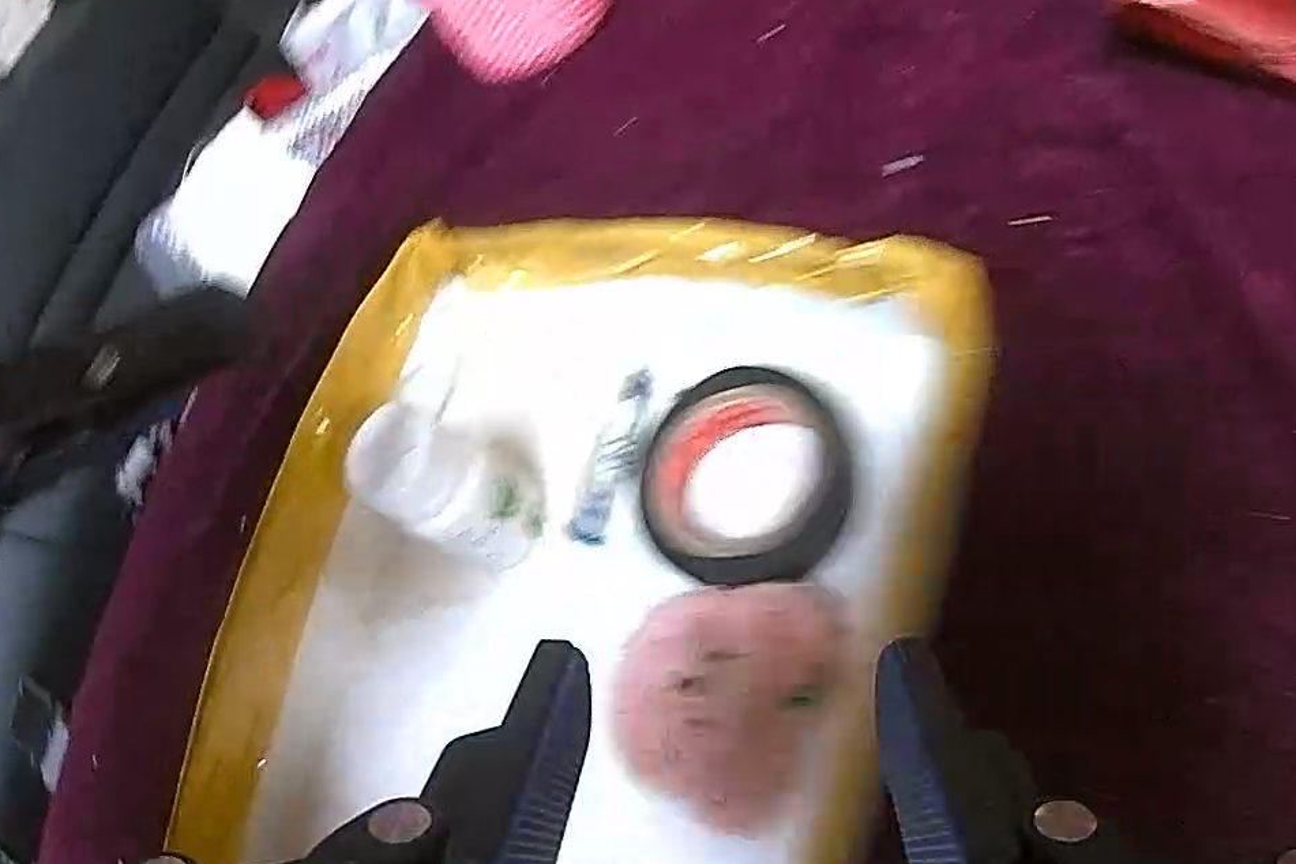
The physical width of the fuzzy pink ball comes out to 49 millimeters.
